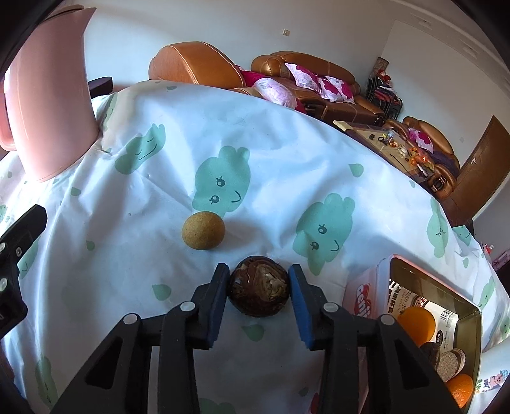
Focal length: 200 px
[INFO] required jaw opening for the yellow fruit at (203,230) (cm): 3.0
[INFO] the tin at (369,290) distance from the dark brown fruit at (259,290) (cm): 7.1
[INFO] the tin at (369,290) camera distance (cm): 10.5
